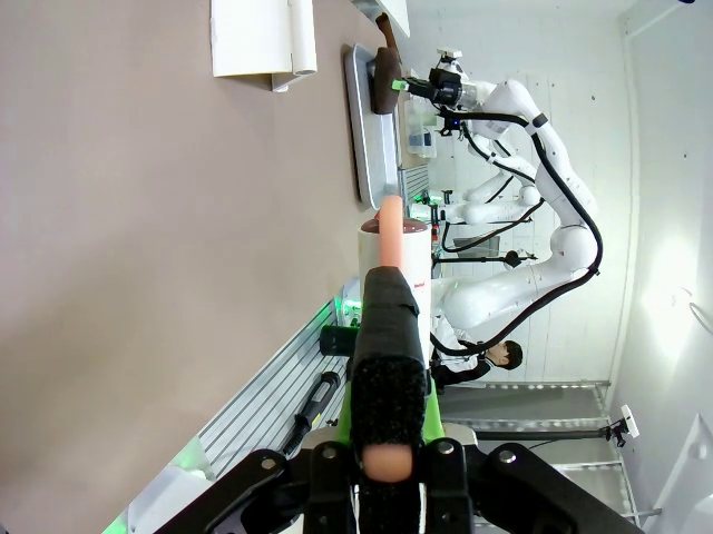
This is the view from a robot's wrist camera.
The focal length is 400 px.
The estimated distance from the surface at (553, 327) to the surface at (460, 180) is 1.8m.
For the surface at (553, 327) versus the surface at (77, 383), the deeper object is the surface at (553, 327).
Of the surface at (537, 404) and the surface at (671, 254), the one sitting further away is the surface at (537, 404).
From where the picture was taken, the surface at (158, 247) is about 0.3m away.
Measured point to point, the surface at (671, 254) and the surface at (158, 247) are 3.3m apart.
